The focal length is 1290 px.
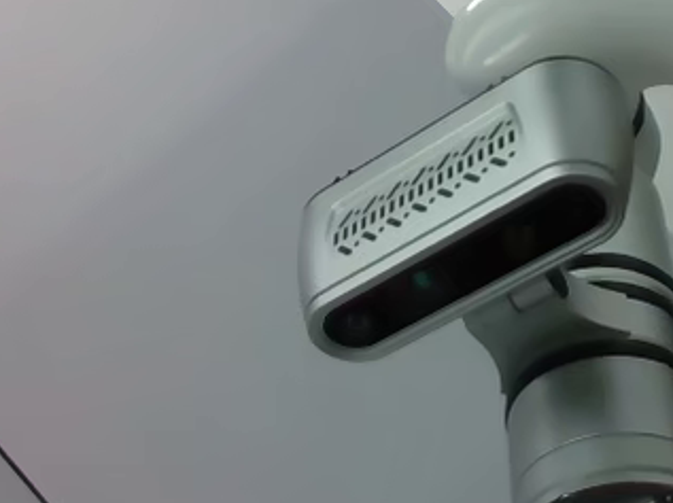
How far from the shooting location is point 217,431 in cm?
79.4

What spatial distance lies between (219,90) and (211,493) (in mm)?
253

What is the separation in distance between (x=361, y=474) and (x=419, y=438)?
0.133 feet

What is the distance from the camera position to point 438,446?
777 mm

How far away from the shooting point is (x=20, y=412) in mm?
806

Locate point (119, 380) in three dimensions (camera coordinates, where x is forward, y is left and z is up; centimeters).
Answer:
(80.6, 13.1, -7.9)

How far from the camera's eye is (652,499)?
0.42 meters

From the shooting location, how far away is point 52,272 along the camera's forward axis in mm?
822

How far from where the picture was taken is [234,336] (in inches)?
31.63

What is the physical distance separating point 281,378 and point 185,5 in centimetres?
25.0

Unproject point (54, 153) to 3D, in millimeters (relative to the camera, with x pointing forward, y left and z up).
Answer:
(836, 176, 61)

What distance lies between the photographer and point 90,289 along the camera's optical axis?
2.683ft

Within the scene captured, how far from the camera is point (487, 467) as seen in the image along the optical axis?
772 mm

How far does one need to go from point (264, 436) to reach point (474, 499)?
133 millimetres

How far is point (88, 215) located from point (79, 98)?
0.250 feet

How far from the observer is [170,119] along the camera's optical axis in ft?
2.73

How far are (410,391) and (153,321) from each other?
164mm

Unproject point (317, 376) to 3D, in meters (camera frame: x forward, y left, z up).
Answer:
(0.793, 0.012, -0.077)
